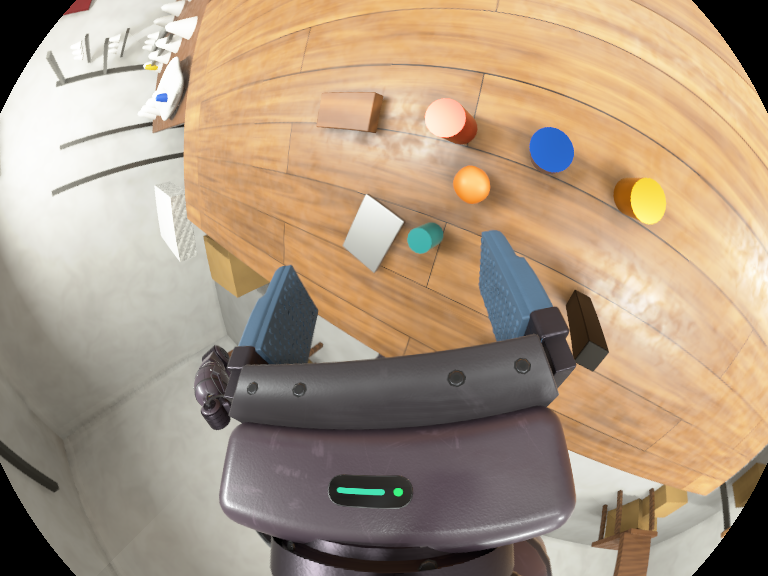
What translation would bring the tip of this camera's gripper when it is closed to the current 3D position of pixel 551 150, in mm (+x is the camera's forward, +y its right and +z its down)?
(104, 205, -165)

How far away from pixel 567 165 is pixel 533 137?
0.181 ft

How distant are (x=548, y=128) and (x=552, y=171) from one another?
5.7 cm

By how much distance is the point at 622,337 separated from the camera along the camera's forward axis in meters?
0.313

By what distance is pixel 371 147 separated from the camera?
1.470ft

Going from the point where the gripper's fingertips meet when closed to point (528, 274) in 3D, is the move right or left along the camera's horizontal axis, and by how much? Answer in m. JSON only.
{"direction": "right", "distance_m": 0.052}

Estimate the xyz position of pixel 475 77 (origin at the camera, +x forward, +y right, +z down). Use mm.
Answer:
(295, 149, -344)

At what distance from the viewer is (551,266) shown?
359 mm

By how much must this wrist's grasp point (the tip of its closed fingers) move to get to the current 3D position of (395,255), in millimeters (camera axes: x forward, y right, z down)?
(387, 21, -60)

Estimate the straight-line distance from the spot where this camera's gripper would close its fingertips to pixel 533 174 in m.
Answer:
0.343

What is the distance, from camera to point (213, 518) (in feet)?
5.132

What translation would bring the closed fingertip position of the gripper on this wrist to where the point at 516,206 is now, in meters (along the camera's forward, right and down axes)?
(0.225, 0.210, -0.125)

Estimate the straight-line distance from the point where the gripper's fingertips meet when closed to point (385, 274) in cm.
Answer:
42.0

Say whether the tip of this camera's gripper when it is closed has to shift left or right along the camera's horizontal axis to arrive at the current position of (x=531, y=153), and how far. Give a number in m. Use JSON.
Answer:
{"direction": "right", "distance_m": 0.183}

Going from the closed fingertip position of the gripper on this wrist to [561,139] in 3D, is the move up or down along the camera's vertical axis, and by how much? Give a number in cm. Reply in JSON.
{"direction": "up", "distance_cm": 17.7}

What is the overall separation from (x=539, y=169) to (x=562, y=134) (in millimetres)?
71

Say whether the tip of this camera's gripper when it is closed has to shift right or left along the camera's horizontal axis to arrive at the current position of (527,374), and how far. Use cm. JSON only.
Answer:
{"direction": "right", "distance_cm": 3.3}

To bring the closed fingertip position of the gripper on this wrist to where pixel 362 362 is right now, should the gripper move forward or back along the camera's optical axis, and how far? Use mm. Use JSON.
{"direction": "back", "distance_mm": 63}

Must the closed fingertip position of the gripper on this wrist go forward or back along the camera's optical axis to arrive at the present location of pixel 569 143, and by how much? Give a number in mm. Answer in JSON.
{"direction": "forward", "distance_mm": 87}

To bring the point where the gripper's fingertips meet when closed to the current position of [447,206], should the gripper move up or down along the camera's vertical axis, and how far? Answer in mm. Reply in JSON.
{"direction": "up", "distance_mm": 136}
